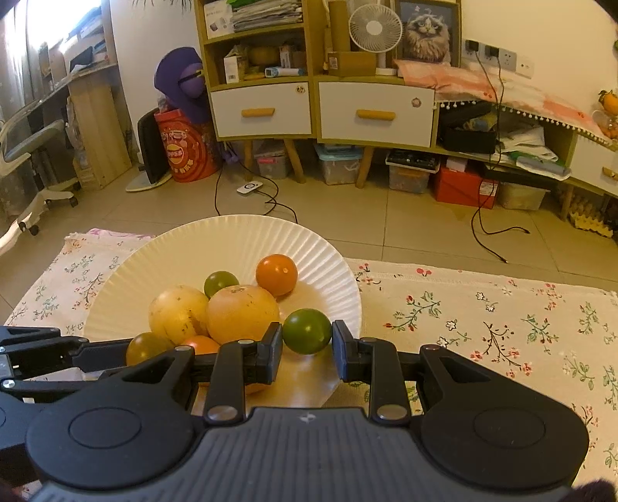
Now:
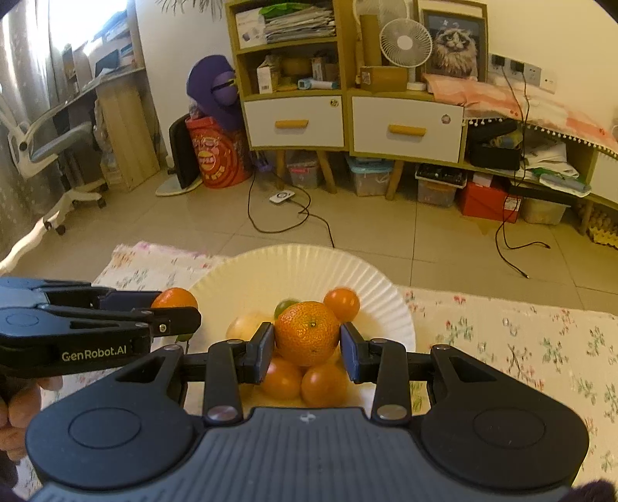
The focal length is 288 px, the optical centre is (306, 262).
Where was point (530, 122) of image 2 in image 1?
[505, 105]
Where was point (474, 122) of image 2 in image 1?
[446, 105]
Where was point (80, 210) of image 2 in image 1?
[53, 210]
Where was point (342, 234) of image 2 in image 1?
[310, 222]
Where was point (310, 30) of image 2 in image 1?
[277, 17]
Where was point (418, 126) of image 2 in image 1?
[387, 110]
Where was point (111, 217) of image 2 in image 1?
[82, 215]
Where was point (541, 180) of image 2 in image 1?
[518, 163]
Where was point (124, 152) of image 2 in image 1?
[96, 149]
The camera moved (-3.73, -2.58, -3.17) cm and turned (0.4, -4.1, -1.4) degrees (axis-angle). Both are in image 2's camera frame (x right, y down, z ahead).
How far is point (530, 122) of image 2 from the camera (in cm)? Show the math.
In image 1: (505, 105)
Lens distortion: too large to triangulate
Depth ≈ 61.8 cm
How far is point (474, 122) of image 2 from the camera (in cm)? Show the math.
In image 1: (446, 105)
Lens distortion: too large to triangulate
Depth ≈ 71.0 cm
